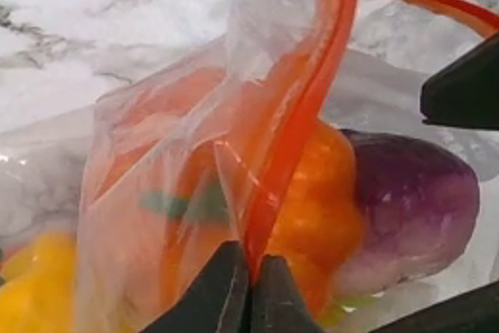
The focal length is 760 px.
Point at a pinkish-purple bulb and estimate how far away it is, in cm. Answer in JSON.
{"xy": [419, 193], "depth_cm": 24.3}
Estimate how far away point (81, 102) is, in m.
0.353
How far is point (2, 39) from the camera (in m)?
0.344
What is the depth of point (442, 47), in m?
0.427
